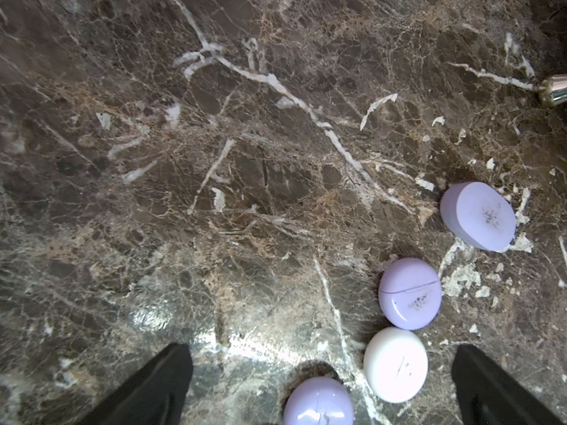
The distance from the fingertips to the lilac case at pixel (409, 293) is thirteen centimetres.
